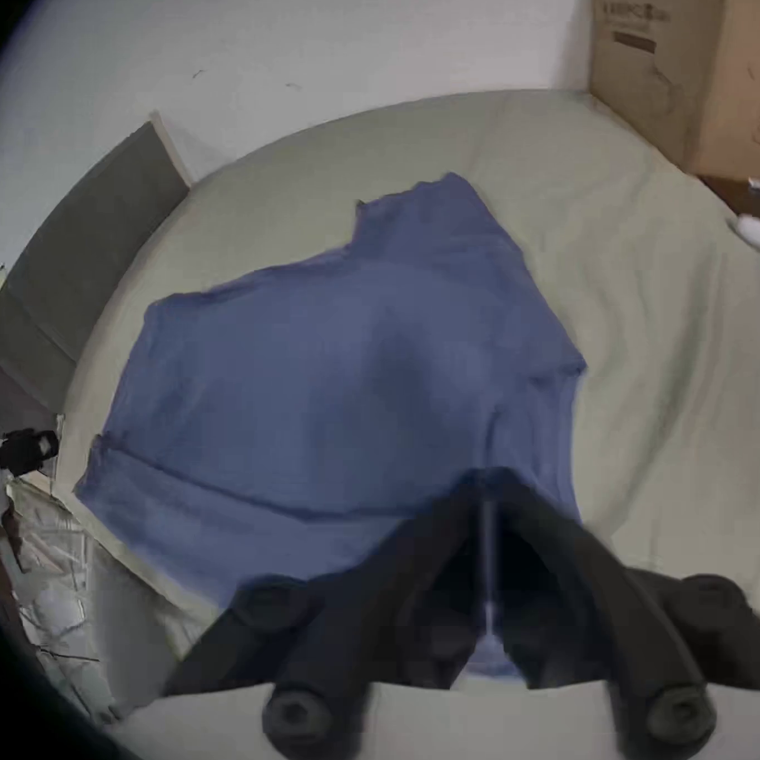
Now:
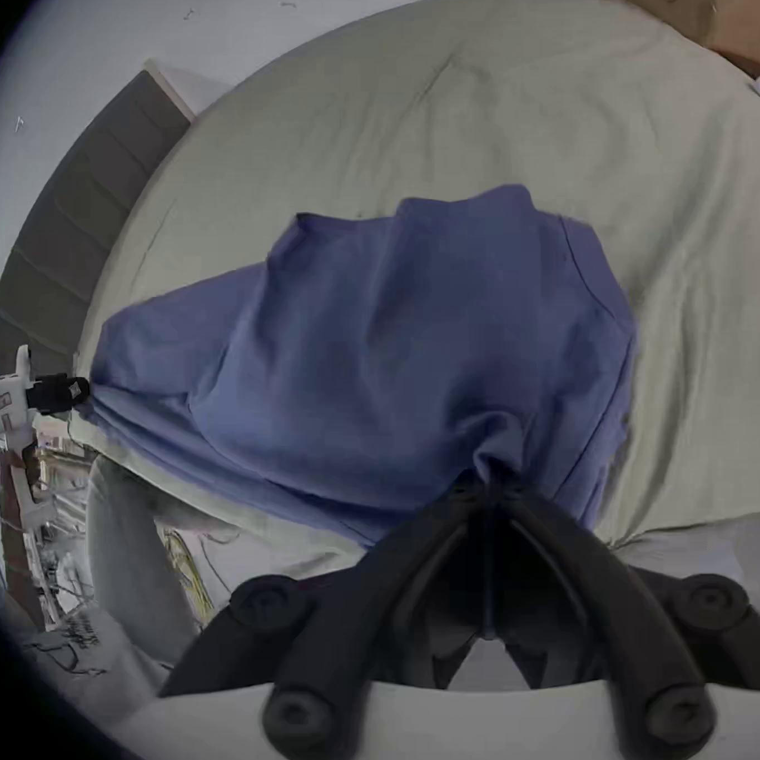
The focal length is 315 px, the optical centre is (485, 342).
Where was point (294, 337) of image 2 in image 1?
[366, 538]
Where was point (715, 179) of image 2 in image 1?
[697, 360]
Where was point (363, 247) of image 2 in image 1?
[415, 461]
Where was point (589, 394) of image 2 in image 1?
hidden
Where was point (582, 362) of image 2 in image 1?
hidden
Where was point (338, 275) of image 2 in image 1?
[398, 487]
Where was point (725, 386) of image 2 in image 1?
[691, 546]
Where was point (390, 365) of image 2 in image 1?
hidden
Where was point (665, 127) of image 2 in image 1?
[657, 305]
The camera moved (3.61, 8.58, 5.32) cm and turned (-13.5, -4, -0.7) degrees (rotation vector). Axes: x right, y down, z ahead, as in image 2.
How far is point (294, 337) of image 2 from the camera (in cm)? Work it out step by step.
Same point in image 1: (366, 538)
Lens distortion: too large to triangulate
Depth ≈ 15.0 cm
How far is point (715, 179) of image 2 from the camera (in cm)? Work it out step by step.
Same point in image 1: (697, 360)
Lens distortion: too large to triangulate
Depth ≈ 17.5 cm
